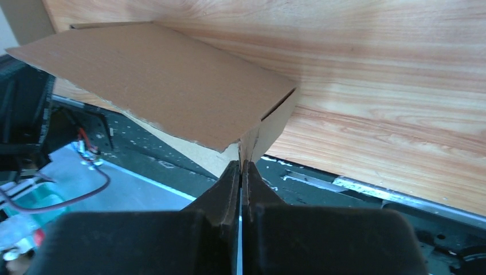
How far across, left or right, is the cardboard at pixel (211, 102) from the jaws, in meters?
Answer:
left: 0.012 m
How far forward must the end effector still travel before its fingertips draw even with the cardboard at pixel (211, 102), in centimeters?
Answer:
3.3 cm
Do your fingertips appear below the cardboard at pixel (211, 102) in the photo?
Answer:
yes
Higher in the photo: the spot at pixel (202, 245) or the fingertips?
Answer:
the fingertips
